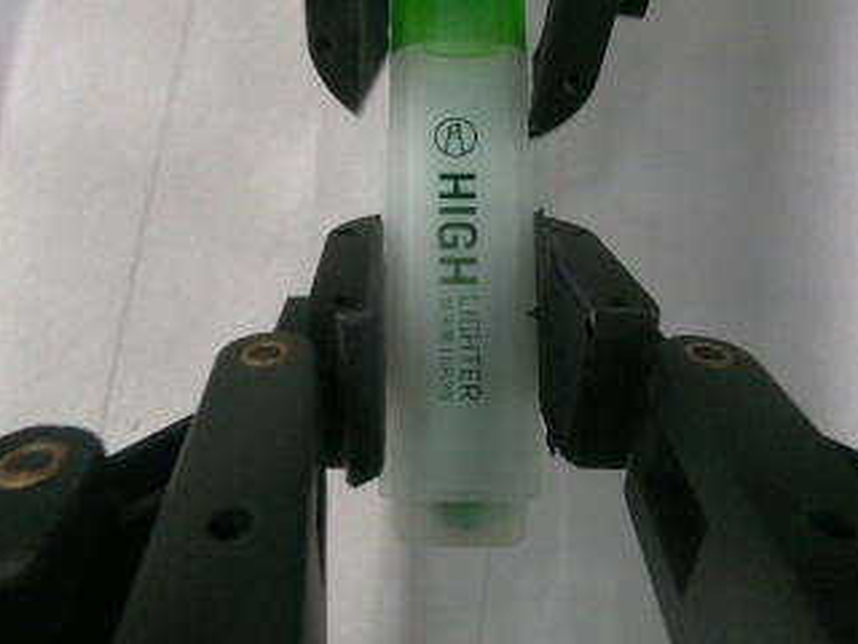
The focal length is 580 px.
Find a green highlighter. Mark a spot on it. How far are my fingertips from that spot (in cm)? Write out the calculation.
Where the fingertips would meet: pixel (441, 297), depth ≈ 10.8 cm
Green highlighter: pixel (459, 470), depth ≈ 8.0 cm
Forward = object depth − fingertip depth = 8.0 − 10.8 = -2.8 cm
Right of the fingertips ≈ 0.1 cm
Down from the fingertips ≈ 2.5 cm
Distance = √(forward² + right² + down²) = √((-2.8)² + 0.1² + 2.5²) = 3.8 cm
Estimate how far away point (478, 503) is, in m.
0.081
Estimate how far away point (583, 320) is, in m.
0.074
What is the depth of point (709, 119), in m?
0.139
